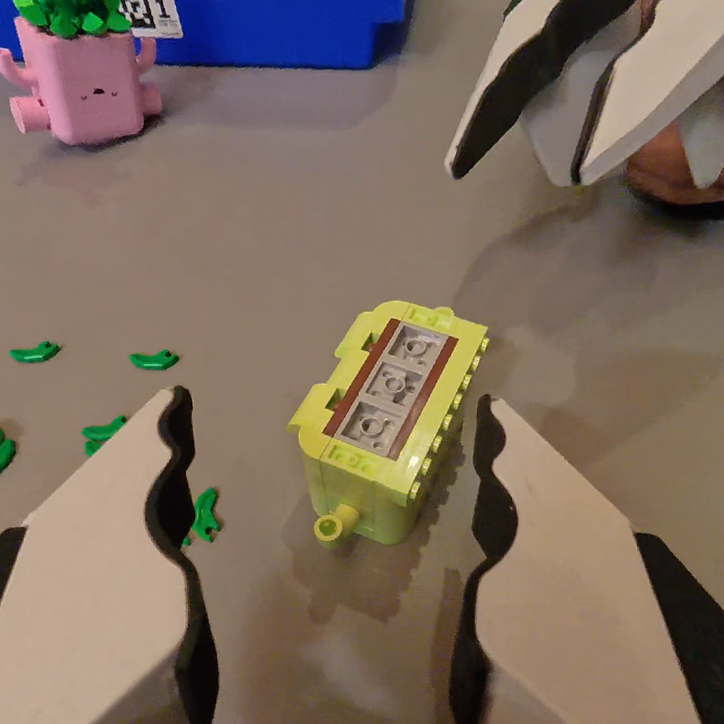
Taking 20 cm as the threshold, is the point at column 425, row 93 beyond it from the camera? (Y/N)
Y
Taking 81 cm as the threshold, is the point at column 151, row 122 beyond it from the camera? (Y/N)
N
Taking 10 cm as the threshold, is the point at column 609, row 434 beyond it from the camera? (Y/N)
Y
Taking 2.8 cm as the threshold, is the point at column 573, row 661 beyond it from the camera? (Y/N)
Y
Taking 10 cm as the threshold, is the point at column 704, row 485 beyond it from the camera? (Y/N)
Y
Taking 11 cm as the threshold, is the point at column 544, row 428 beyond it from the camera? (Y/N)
Y
